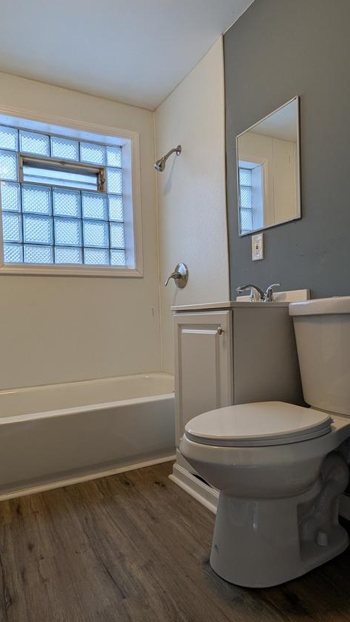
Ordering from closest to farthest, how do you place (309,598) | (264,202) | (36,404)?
(309,598) → (264,202) → (36,404)

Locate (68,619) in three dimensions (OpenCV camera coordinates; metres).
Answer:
(-0.28, 0.82, 0.91)

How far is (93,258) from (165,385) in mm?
1049

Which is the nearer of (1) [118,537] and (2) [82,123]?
(1) [118,537]

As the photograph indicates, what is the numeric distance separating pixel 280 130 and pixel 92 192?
144 centimetres

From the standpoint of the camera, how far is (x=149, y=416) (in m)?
1.90

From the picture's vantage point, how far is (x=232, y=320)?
137 cm

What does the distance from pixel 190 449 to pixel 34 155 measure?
223 centimetres

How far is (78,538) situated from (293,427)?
886mm

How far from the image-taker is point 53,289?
2392 millimetres

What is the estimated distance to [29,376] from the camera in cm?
228

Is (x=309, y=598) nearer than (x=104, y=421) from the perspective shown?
Yes

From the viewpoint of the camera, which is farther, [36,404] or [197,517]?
[36,404]

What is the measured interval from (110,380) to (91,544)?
129 cm

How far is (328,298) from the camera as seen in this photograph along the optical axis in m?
1.36

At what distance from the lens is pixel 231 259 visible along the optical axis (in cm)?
205

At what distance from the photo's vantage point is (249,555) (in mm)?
1032

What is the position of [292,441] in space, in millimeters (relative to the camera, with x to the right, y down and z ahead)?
(323, 361, 998)

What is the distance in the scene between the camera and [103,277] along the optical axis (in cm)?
257

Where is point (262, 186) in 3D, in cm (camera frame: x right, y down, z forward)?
(42, -59, 182)

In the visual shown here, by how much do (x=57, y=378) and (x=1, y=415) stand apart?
401mm

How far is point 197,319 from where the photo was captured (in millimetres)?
1570

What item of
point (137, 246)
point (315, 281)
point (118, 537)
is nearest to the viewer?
point (118, 537)
